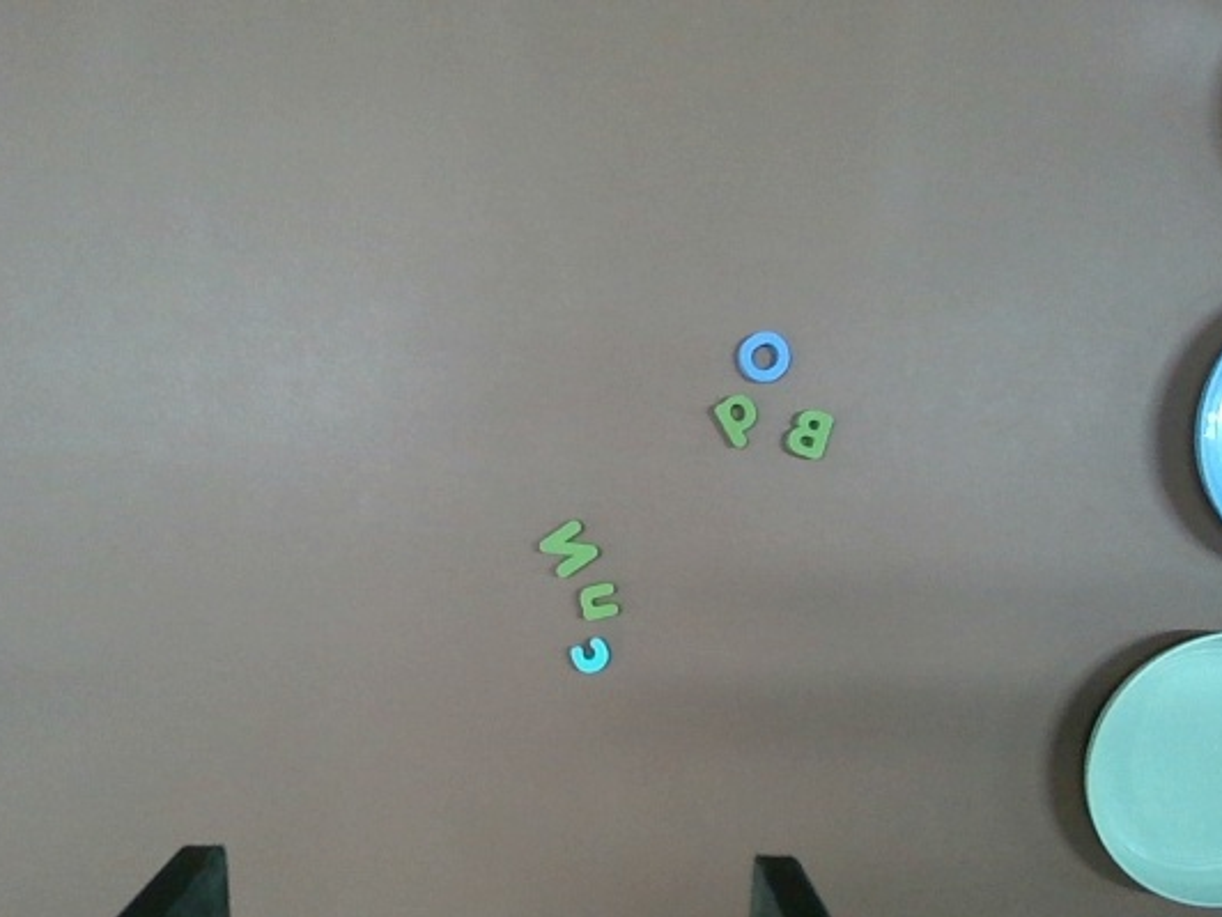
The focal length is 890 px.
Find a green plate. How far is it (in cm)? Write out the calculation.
Pixel: (1179, 757)
Edges: (1180, 646), (1180, 899)
Apparent size = 899 - 646 = 253 px
Actual size ≈ 18.1 cm
Depth = focal length * actual size / apparent size = 890 * 18.1 / 253 = 63.7 cm
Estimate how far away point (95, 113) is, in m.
0.578
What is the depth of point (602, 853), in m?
0.640
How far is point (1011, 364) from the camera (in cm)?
60.6
